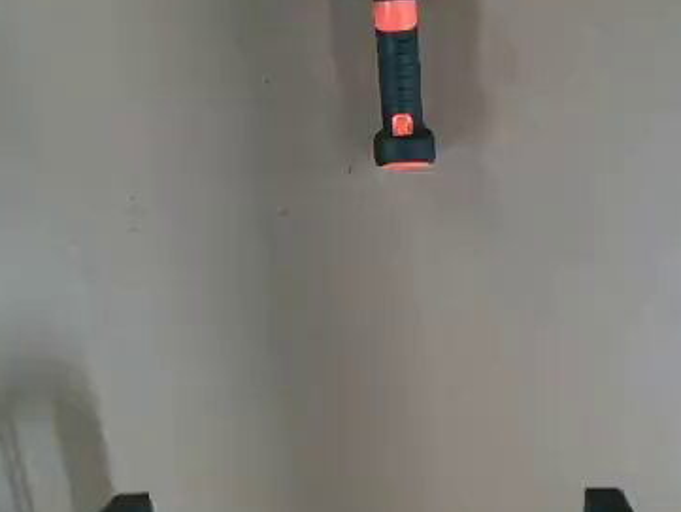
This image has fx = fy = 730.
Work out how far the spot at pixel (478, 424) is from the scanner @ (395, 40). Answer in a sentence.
A straight line from the spot at pixel (478, 424) to the scanner @ (395, 40) would be 34.7 centimetres long.
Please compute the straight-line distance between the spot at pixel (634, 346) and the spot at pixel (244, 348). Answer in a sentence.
Measured in 3D, the distance from the spot at pixel (634, 346) to the spot at pixel (244, 348) is 34.9 centimetres.
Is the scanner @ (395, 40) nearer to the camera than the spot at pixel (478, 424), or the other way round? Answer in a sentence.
Measured from the camera, the closer of the spot at pixel (478, 424) and the scanner @ (395, 40) is the scanner @ (395, 40).
